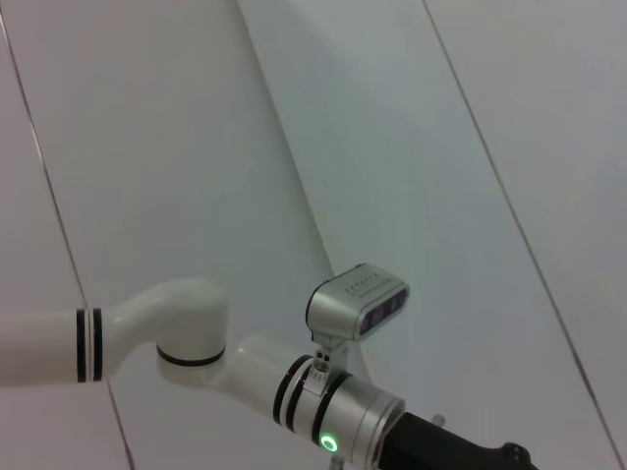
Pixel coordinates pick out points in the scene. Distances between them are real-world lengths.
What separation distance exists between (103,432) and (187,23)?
0.693 m

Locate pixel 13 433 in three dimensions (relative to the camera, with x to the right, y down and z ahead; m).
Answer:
(-0.382, 0.252, 0.768)

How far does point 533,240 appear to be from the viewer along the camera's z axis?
660mm

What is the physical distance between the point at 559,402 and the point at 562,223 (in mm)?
213

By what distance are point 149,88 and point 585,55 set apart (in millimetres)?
690

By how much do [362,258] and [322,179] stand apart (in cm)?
15.5

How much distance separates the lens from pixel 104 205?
909 mm

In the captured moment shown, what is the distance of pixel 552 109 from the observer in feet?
1.977

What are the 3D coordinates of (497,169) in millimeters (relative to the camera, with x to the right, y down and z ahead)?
(210, -74, 677)

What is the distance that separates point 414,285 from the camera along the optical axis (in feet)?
2.800

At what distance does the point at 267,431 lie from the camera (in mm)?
904

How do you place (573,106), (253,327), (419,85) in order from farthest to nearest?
(253,327)
(419,85)
(573,106)

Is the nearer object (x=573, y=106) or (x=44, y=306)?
(x=573, y=106)

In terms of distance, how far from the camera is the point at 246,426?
89.4 centimetres

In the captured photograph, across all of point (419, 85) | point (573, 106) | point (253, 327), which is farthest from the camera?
point (253, 327)

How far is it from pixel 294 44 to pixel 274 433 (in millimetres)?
623

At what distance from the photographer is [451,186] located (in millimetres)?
748

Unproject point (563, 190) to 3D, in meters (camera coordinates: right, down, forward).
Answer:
(0.257, -0.046, 0.613)

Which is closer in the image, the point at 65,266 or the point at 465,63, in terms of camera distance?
the point at 465,63

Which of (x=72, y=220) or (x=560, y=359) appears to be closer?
(x=560, y=359)

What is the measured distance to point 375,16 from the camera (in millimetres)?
805

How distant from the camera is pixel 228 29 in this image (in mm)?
1102
